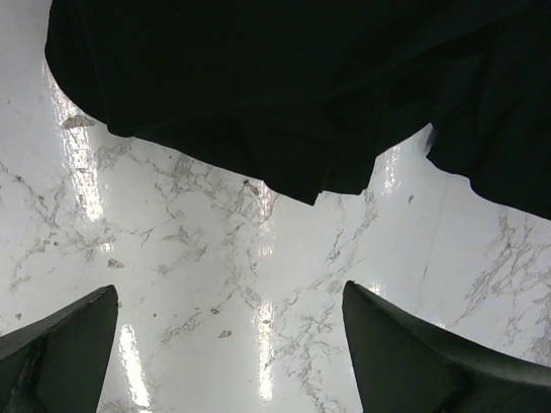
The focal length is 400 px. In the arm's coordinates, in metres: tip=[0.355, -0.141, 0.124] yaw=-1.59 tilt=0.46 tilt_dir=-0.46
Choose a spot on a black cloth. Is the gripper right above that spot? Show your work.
Black cloth: pixel (286, 93)
Where the gripper would land: (193, 195)
Error right in the image: about 0.035 m
Error up in the image: about 0.065 m
Image right, in the arm's axes = (cos(yaw), sin(yaw)) = (cos(-1.59), sin(-1.59)) = (-0.019, -1.000)
Image up, in the arm's axes = (-sin(yaw), cos(yaw)) = (1.000, -0.019)
Move = error right * image right + error up * image up = 0.035 * (-0.019, -1.000) + 0.065 * (1.000, -0.019) = (0.064, -0.036) m
New position = tip + move = (0.355, -0.141) + (0.064, -0.036) = (0.419, -0.177) m
Length of the move = sqrt(0.064^2 + (-0.036)^2) = 0.073 m
Lined up (within 0.02 m)? 0.073 >= 0.02, so no
